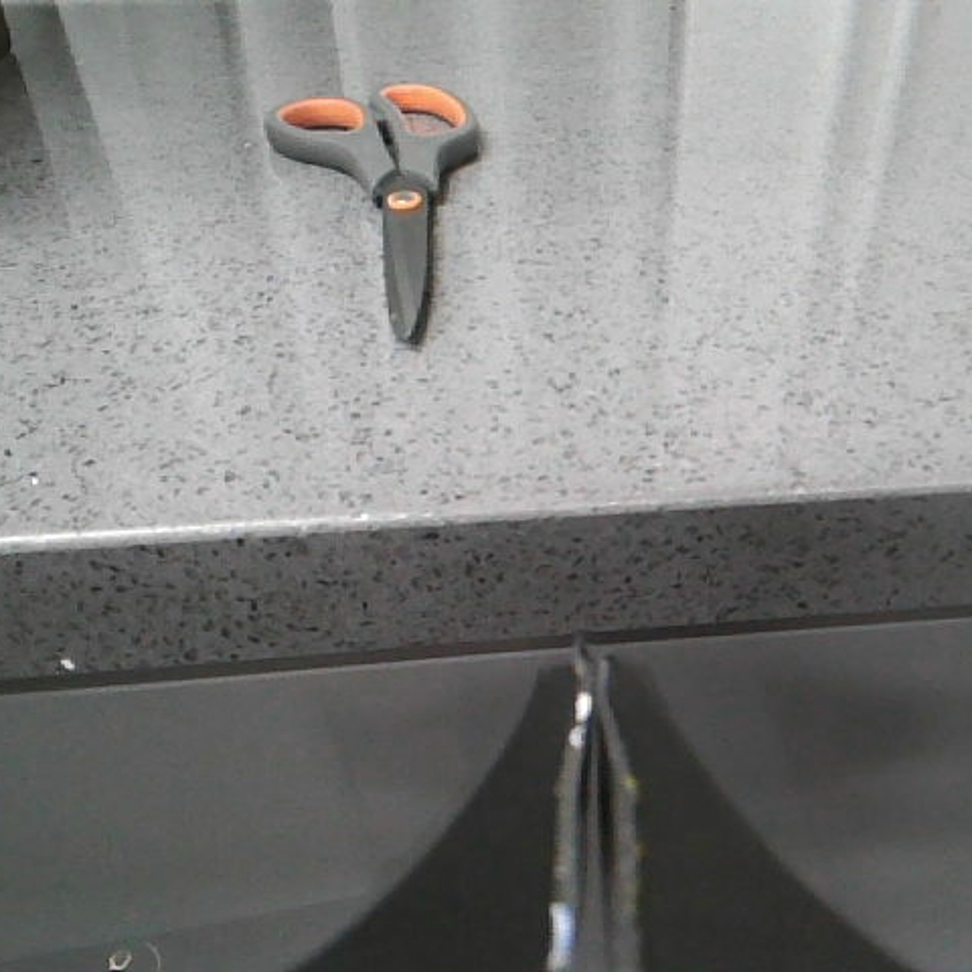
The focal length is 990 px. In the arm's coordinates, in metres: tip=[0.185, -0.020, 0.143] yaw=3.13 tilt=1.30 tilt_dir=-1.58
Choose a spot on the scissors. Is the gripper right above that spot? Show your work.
Scissors: at (389, 171)
Where the gripper would land: (611, 928)
Error right in the image ~ -0.068 m
Error up in the image ~ 0.266 m
Image right, in the arm's axes = (cos(yaw), sin(yaw)) = (cos(3.13), sin(3.13)) = (-1.000, 0.012)
Image up, in the arm's axes = (-sin(yaw), cos(yaw)) = (-0.012, -1.000)
Move = error right * image right + error up * image up = -0.068 * (-1.000, 0.012) + 0.266 * (-0.012, -1.000) = (0.065, -0.267) m
Goal = tip + move = (0.185, -0.020) + (0.065, -0.267) = (0.250, -0.287) m
Length of the move = sqrt(0.065**2 + (-0.267)**2) = 0.275 m
Lined up (within 0.02 m)? 0.275 >= 0.02, so no
